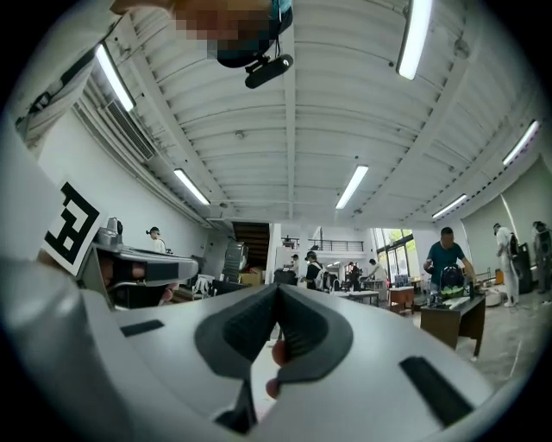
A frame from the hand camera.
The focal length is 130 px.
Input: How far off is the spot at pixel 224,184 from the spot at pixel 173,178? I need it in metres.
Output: 1.32 meters
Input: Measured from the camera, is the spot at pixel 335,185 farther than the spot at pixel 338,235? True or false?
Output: false
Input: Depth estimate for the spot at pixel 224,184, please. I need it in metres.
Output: 2.73 meters
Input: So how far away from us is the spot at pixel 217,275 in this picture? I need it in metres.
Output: 4.45 meters
